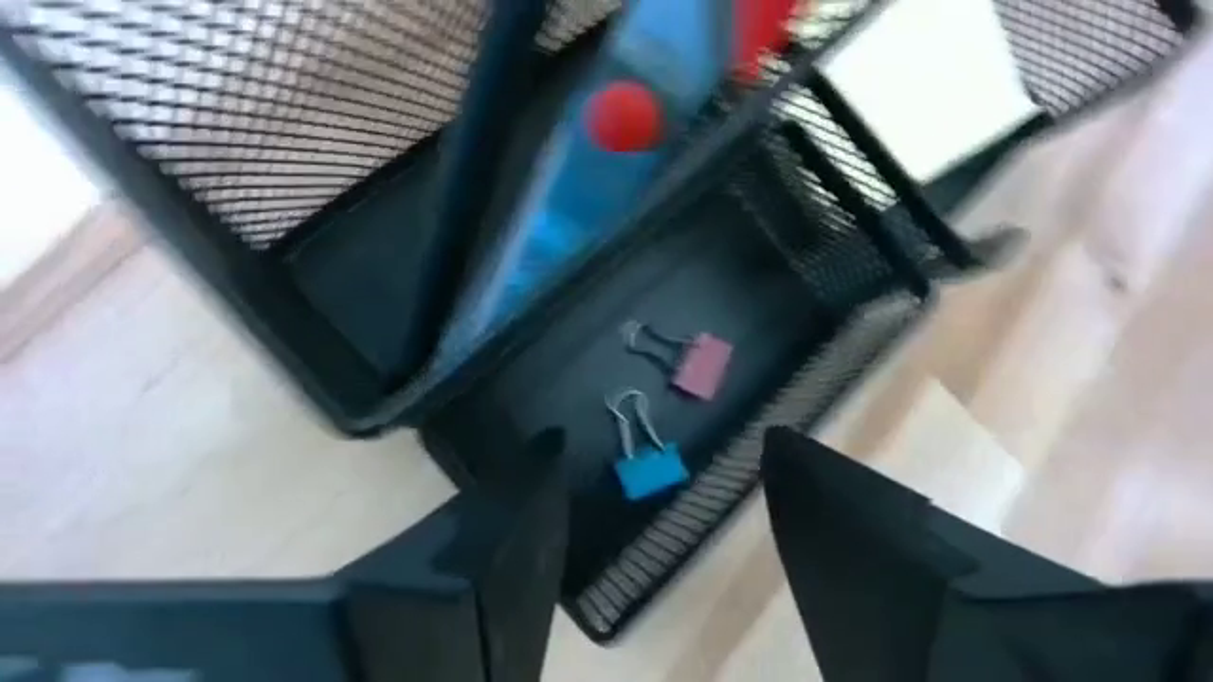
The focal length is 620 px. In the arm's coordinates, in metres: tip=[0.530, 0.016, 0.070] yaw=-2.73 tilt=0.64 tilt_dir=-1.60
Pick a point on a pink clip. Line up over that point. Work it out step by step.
Pink clip: pixel (698, 360)
Spot straight below the gripper: (596, 463)
Offset right in the picture ≈ 0.024 m
Offset up in the picture ≈ 0.025 m
Picture right, in the arm's axes = (cos(yaw), sin(yaw)) = (cos(-2.73), sin(-2.73)) = (-0.916, -0.400)
Picture up, in the arm's axes = (-sin(yaw), cos(yaw)) = (0.400, -0.916)
Move = offset right · picture right + offset up · picture up = 0.024 · (-0.916, -0.400) + 0.025 · (0.400, -0.916) = (-0.012, -0.033) m
Goal = tip + move = (0.530, 0.016) + (-0.012, -0.033) = (0.518, -0.017) m
Length of the move = √((-0.012)² + (-0.033)²) = 0.035 m
Lined up before the move (within 0.02 m)? 0.035 ≥ 0.02, so no
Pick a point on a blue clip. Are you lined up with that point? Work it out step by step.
Blue clip: pixel (649, 470)
Spot straight below the gripper: (596, 463)
Offset right in the picture ≈ 0.011 m
Offset up in the picture ≈ -0.002 m
Picture right, in the arm's axes = (cos(yaw), sin(yaw)) = (cos(-2.73), sin(-2.73)) = (-0.916, -0.400)
Picture up, in the arm's axes = (-sin(yaw), cos(yaw)) = (0.400, -0.916)
Move = offset right · picture right + offset up · picture up = 0.011 · (-0.916, -0.400) + (-0.002) · (0.400, -0.916) = (-0.011, -0.003) m
Goal = tip + move = (0.530, 0.016) + (-0.011, -0.003) = (0.519, 0.013) m
Length of the move = √((-0.011)² + (-0.003)²) = 0.011 m
Lined up (within 0.02 m)? 0.011 < 0.02, so yes
